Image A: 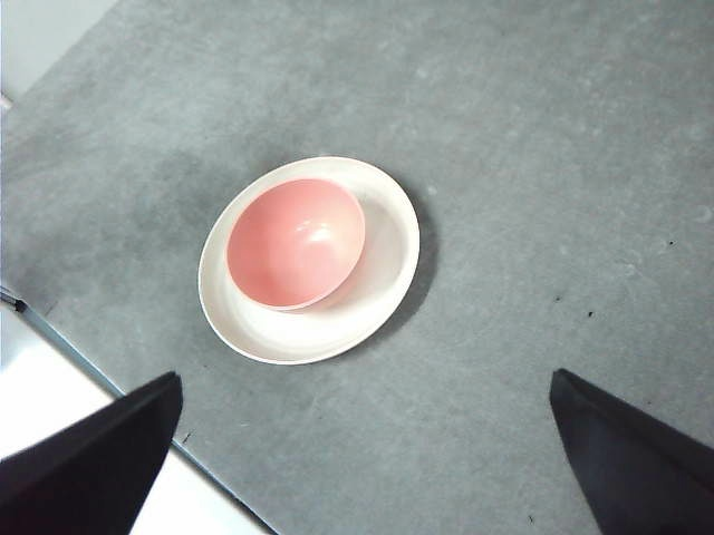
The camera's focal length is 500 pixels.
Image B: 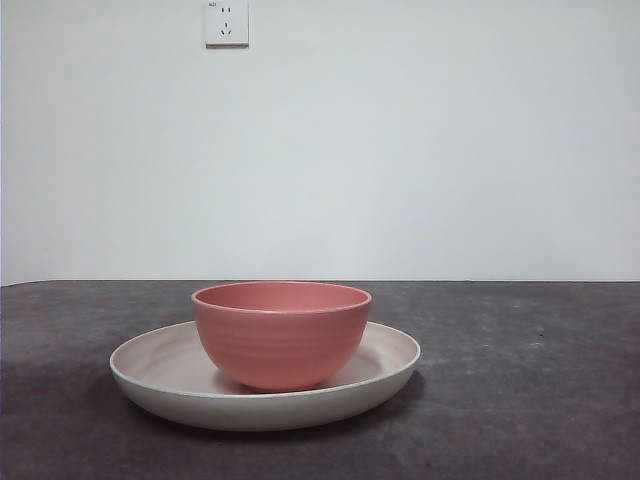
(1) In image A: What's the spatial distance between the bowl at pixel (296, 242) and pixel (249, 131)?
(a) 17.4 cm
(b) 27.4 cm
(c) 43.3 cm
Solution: (a) 17.4 cm
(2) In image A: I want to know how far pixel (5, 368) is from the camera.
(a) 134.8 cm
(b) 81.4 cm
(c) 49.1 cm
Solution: (c) 49.1 cm
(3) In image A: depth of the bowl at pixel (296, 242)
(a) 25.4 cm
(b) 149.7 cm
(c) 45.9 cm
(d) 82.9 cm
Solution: (c) 45.9 cm
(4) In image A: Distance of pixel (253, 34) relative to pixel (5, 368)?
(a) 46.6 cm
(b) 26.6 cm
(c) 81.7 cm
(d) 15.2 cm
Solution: (a) 46.6 cm
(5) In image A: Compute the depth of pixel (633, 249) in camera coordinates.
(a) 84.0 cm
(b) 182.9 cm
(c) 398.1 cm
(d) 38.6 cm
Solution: (d) 38.6 cm
